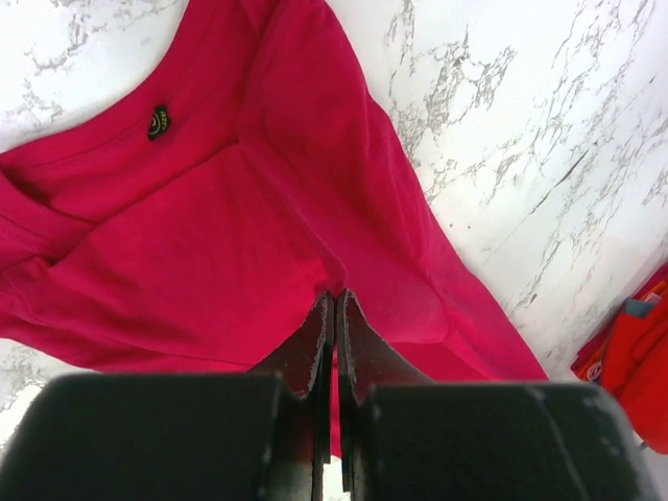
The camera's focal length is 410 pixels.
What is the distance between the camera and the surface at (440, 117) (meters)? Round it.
roughly 0.32 meters

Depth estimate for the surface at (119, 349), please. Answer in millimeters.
roughly 270 millimeters

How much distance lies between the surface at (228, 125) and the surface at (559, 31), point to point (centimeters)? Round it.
roughly 28 centimeters

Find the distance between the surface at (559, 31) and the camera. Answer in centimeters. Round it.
roughly 33 centimeters

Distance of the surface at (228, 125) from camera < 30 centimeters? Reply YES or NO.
YES

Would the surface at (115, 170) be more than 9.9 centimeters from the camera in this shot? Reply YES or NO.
YES

